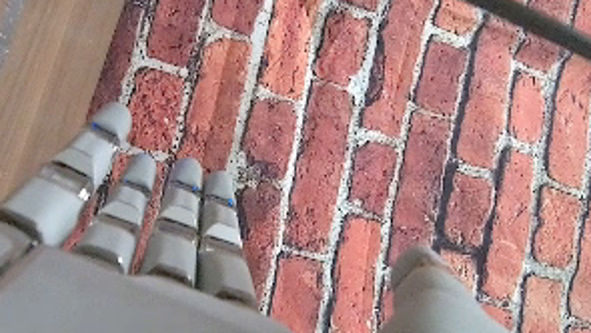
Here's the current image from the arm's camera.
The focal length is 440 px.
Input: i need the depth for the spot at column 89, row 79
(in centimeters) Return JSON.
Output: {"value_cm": 41.5}
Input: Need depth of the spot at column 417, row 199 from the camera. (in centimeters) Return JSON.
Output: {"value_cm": 57.9}
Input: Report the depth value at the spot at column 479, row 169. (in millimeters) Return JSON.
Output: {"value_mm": 610}
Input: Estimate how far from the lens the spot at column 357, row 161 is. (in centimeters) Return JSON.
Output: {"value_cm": 55.4}
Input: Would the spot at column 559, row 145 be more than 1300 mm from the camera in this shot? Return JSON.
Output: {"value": false}
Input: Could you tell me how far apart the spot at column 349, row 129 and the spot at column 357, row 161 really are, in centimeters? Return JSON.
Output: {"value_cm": 3.7}
